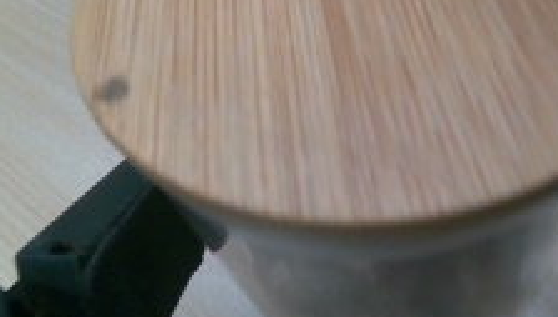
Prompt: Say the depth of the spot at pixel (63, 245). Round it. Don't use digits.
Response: seven centimetres

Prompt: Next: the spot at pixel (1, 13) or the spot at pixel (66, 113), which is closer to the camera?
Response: the spot at pixel (66, 113)

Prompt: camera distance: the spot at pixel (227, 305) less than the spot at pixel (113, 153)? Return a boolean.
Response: true

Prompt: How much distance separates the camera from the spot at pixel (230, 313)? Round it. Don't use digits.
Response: thirteen centimetres

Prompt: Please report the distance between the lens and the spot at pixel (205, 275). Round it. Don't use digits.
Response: fourteen centimetres

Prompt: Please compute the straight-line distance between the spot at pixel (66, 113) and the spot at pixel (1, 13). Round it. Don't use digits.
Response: six centimetres

